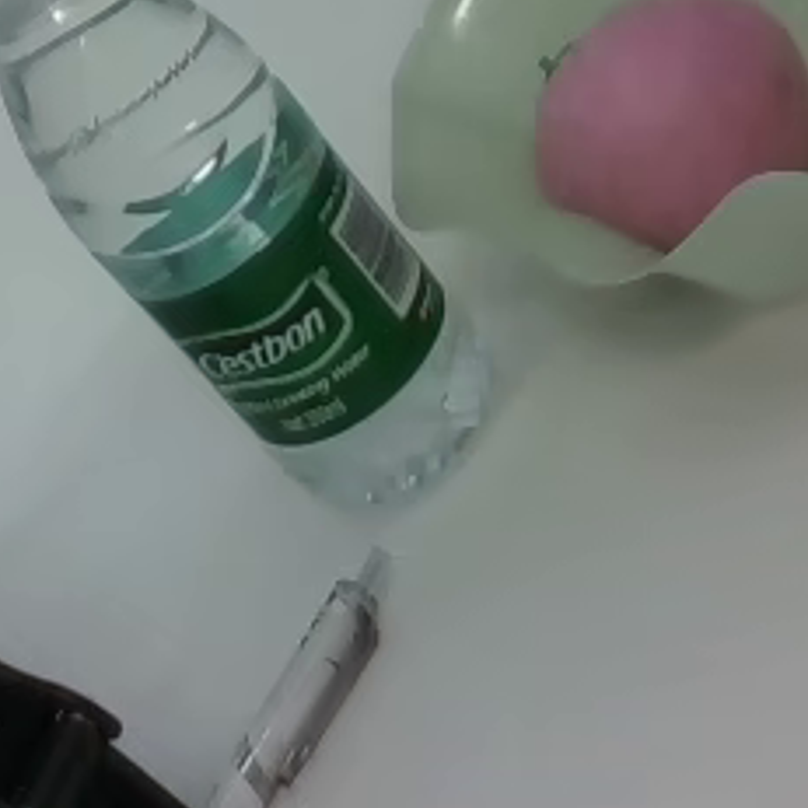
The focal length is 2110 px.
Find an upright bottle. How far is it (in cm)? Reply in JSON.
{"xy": [218, 222], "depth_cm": 47.2}
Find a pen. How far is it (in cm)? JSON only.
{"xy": [306, 704], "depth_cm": 47.1}
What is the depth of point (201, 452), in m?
0.587
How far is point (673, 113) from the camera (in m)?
0.475
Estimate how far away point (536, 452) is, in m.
0.498
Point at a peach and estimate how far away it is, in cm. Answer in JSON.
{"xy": [669, 110], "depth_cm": 47.6}
